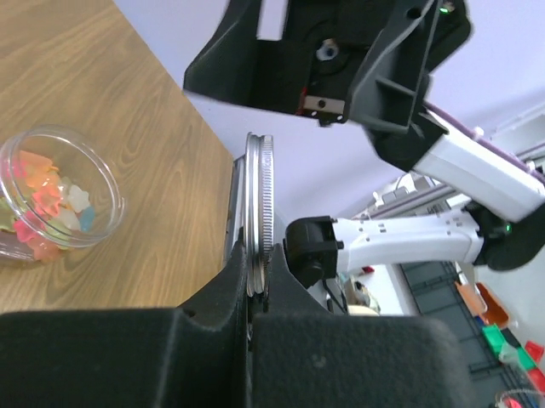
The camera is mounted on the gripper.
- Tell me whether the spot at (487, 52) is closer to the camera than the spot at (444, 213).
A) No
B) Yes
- A) No
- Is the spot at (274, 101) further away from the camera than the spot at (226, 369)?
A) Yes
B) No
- A) Yes
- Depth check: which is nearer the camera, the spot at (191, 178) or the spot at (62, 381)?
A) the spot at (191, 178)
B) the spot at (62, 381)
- B) the spot at (62, 381)
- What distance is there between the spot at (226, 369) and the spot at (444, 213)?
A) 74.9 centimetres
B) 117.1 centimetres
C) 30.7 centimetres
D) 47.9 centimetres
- D) 47.9 centimetres
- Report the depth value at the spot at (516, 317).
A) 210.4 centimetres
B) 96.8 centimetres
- A) 210.4 centimetres
